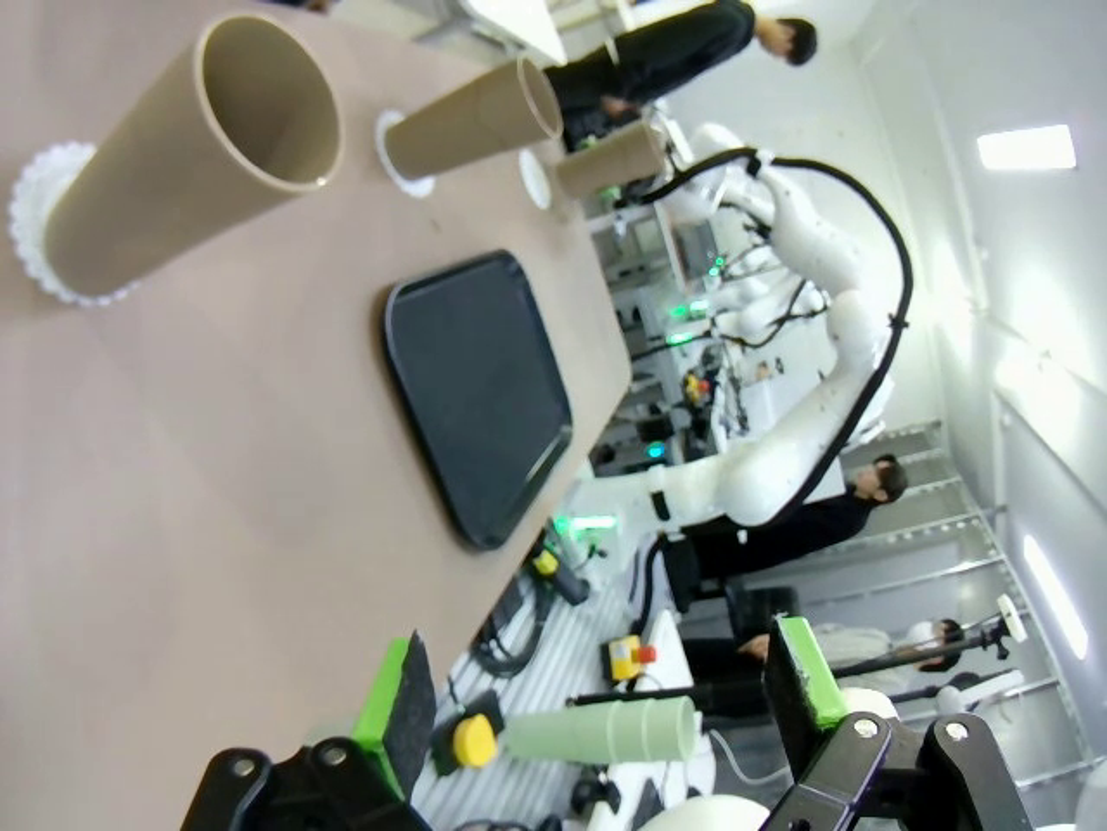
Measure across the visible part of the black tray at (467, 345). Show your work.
Real size ~ 26.4 cm
Edge pixels: (441, 272), (523, 511)
Size in the image = sqrt((523 - 441)**2 + (511 - 272)**2) = 253 px
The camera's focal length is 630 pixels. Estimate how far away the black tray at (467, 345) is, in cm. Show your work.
Distance = focal length * real size / size in the image = 630 * 26.4 / 253 = 65.7 cm
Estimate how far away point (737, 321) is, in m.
2.587
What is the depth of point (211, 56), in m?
0.211
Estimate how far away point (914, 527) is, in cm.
396.2
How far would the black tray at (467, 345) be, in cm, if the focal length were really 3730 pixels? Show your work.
Distance = focal length * real size / size in the image = 3730 * 26.4 / 253 = 389.2 cm
